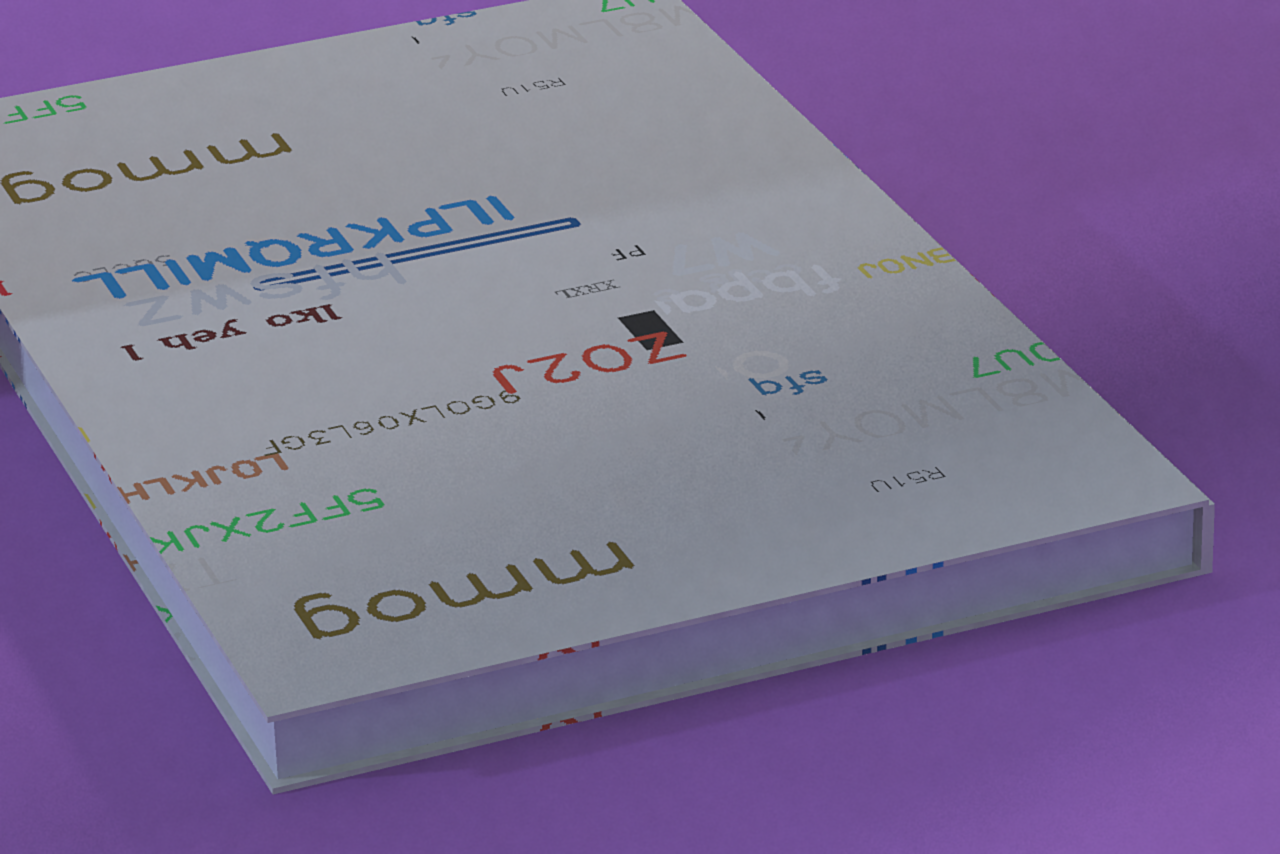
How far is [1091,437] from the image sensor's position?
2.502 feet

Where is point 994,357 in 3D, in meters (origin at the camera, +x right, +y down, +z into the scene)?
(0.057, -0.011, 0.787)

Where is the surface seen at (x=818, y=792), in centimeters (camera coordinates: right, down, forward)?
(2.5, 5.2, 69.9)

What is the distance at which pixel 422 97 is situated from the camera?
0.880 m

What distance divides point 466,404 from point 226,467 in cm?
4.1

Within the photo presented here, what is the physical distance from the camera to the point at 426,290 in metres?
0.813

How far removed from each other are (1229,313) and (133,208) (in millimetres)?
188

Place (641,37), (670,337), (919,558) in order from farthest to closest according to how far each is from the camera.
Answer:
(641,37)
(670,337)
(919,558)

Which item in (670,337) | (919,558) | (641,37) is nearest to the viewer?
(919,558)

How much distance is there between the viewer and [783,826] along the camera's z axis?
69.2 cm

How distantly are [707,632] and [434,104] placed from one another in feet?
0.606

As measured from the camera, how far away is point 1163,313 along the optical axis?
2.714ft

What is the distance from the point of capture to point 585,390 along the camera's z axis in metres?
0.780

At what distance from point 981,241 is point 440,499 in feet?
0.469

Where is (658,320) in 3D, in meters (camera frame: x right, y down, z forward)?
(0.003, -0.017, 0.801)

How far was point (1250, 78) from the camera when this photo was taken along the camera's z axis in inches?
35.82

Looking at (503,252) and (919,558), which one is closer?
(919,558)

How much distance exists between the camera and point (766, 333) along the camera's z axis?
79.6 cm

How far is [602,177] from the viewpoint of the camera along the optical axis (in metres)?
0.849

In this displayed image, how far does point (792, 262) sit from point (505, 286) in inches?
1.90

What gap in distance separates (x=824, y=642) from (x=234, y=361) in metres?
0.119

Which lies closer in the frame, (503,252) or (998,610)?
(998,610)

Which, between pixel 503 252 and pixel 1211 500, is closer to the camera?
pixel 1211 500
